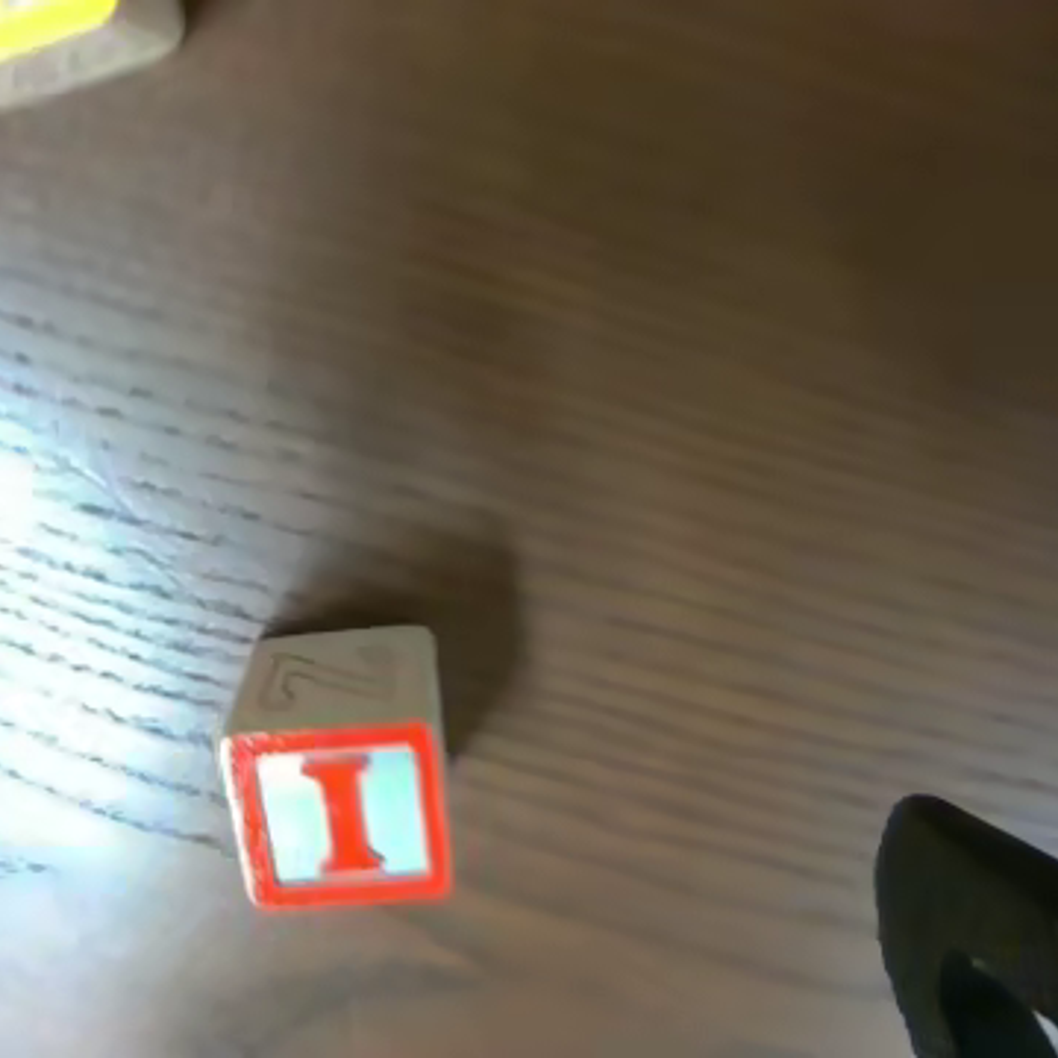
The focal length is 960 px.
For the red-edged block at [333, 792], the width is 0.030 m.
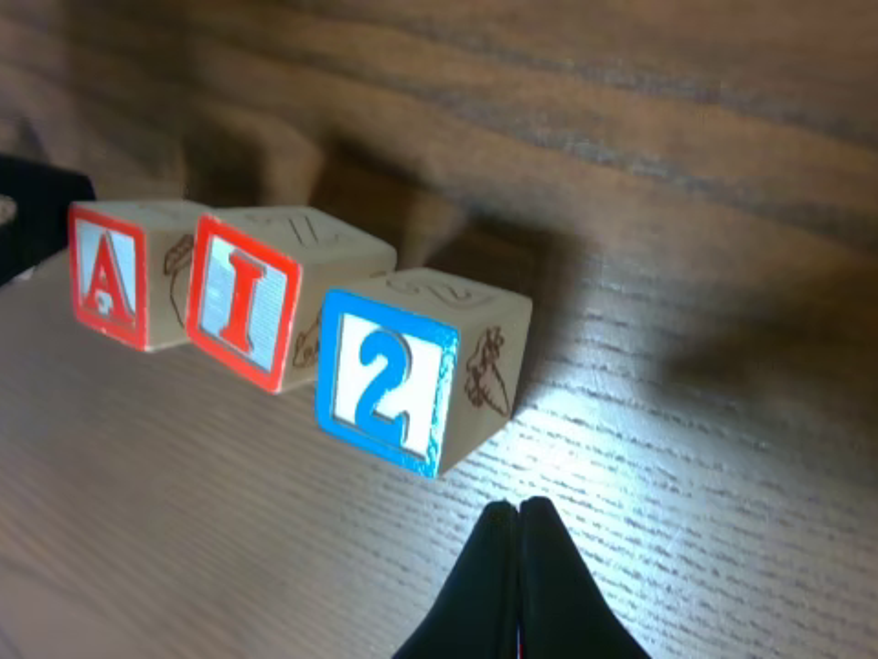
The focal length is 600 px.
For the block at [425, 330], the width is 0.040 m.
